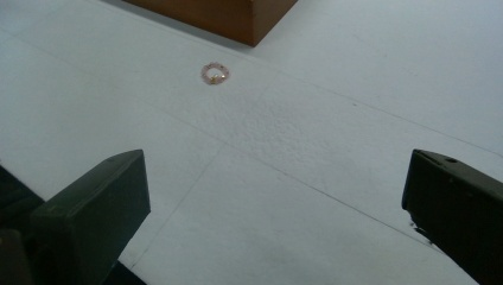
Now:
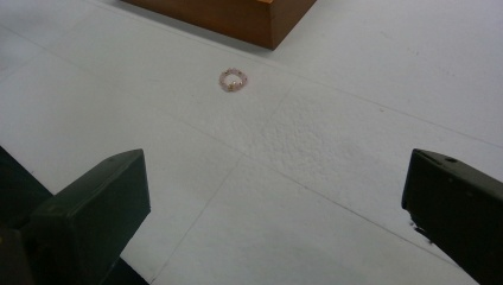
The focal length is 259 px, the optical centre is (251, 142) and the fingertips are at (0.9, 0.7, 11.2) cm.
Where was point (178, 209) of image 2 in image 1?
[160, 196]
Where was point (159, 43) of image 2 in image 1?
[140, 35]
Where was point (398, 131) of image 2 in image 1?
[368, 123]
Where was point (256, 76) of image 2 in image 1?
[238, 70]
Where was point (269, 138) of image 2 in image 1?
[250, 128]
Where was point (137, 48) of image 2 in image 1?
[116, 39]
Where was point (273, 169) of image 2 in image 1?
[254, 157]
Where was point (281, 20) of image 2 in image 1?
[262, 19]
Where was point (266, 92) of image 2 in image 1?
[247, 85]
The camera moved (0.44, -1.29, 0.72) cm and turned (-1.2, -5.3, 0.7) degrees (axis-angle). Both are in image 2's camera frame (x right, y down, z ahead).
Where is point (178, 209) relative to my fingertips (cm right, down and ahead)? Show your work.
In image 1: (160, 196)
Lens distortion: small
With the camera's turn undone = (160, 196) rotated by (1.2, 5.3, -0.7) degrees = (187, 190)
Parallax in y = 190 - 209 = -19 px
Pixels from centre = 190 - 142 = 48 px
Depth = (focal length × move down - pixels from centre × move ahead) / parallax = (259 × (-1.29) - 48 × 0.72) / (-19) = (-334.11 - 34.56) / (-19) = -368.67 / (-19) = 19.4 cm
Right of the camera = (x - centre x) × depth / focal length = (178 - 251) × 19.4 / 259 = -5.5 cm
Down from the camera = (y - centre y) × depth / focal length = (209 - 142) × 19.4 / 259 = 5.0 cm
Offset = (right, down, depth) - fingertips = (-5.5, 5.0, 19.4) - (0.9, 0.7, 11.2) = (-6.4, 4.3, 8.2) cm
Would closing now pinch that exact spot? no
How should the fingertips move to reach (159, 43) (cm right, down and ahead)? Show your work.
In image 1: (140, 35)
Lens distortion: small
With the camera's turn undone = (140, 35) rotated by (1.2, 5.3, -0.7) degrees = (165, 34)
Parallax in y = 34 - 43 = -9 px, too small to triangulate
Estimated depth ≈ 29.0 cm
Right of the camera = (x - centre x) × depth / focal length = (159 - 251) × 29.0 / 259 = -10.3 cm
Down from the camera = (y - centre y) × depth / focal length = (43 - 142) × 29.0 / 259 = -11.1 cm
Offset = (right, down, depth) - fingertips = (-10.3, -11.1, 29.0) - (0.9, 0.7, 11.2) = (-11.2, -11.8, 17.8) cm
Would closing now pinch that exact spot? no
